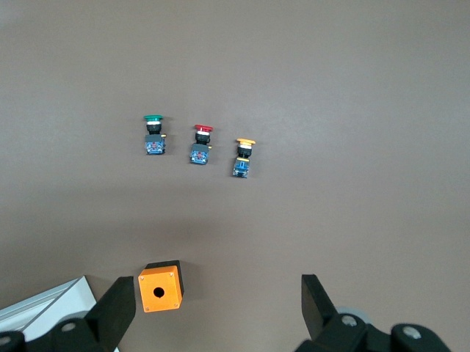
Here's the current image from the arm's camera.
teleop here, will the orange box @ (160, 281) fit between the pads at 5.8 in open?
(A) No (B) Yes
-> B
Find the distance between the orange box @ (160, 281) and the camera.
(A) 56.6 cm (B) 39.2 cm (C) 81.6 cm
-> A
